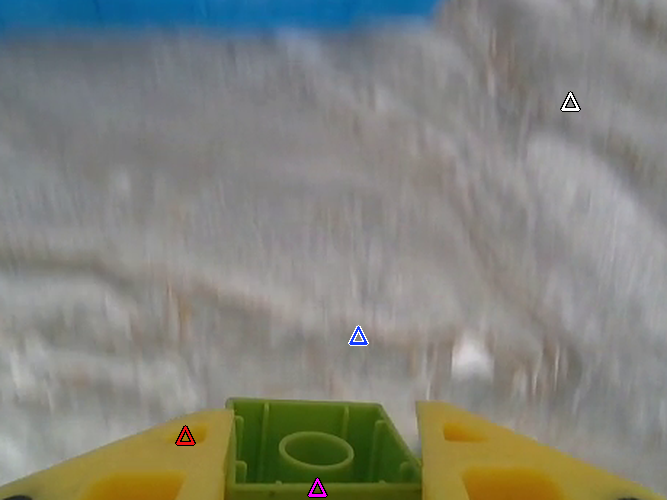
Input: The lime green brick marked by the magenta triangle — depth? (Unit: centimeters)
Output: 8.0 cm
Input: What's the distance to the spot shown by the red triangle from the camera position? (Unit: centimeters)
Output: 8.0 cm
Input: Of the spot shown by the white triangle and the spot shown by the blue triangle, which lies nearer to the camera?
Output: the spot shown by the blue triangle
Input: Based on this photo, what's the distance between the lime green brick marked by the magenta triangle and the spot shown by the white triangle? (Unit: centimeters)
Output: 30.0 cm
